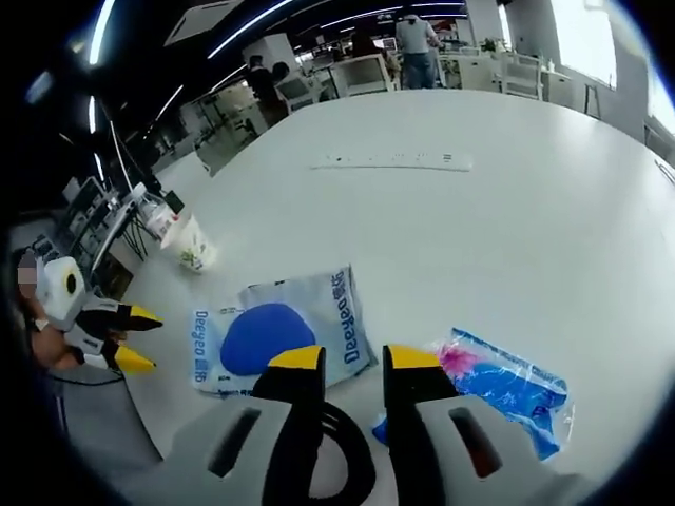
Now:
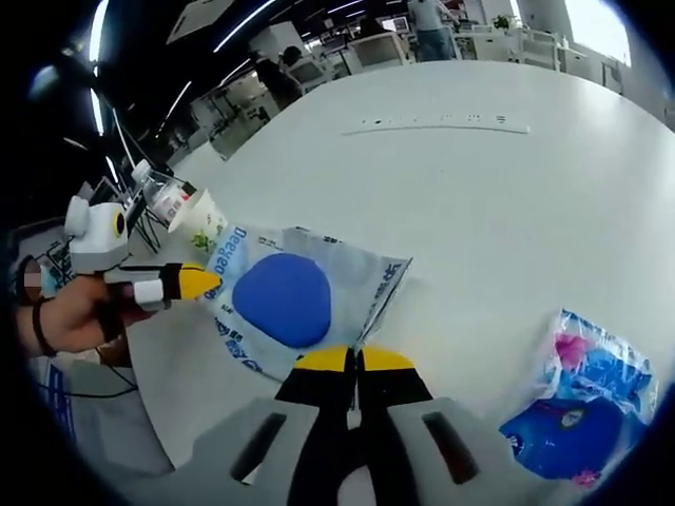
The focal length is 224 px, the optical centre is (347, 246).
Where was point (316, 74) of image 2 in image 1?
[303, 90]
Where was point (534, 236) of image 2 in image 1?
[444, 268]
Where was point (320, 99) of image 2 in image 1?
[298, 125]
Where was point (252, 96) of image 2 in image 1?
[240, 107]
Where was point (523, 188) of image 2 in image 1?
[446, 225]
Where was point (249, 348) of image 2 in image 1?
moved
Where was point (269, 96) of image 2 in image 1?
[256, 108]
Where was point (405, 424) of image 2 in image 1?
on the gripper
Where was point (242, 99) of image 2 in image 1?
[230, 109]
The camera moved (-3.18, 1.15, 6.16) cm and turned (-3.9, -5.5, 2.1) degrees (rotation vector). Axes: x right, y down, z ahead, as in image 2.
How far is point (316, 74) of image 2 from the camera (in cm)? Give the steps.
Match in image 1: (303, 90)
Lens distortion: too large to triangulate
Estimated depth ≈ 206.1 cm
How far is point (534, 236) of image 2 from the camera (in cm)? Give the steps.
Match in image 1: (444, 268)
Lens distortion: too large to triangulate
Estimated depth ≈ 12.5 cm
